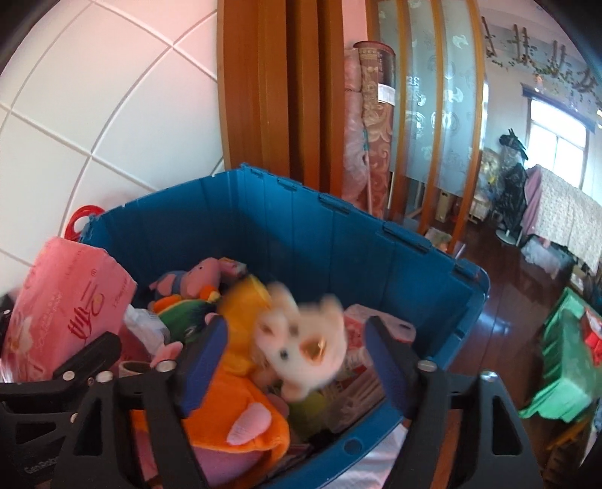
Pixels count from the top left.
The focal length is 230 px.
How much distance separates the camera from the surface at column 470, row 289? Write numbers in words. twenty centimetres
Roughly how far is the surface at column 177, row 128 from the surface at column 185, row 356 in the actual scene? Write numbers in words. fifty-seven centimetres
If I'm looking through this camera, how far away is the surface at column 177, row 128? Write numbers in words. forty-five centimetres
